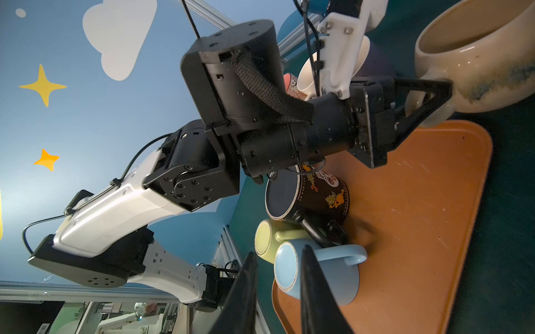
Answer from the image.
> Which is farther from the robot gripper's fingertips: the green mug at (x=274, y=231), or the black mug at (x=307, y=199)?
green mug
> In the camera image, which side of the hand is the cream speckled mug at (x=476, y=44) on: right or left?
right
> If the goal is to close the gap to the cream speckled mug at (x=476, y=44), should the gripper travel up or down in the image?
up
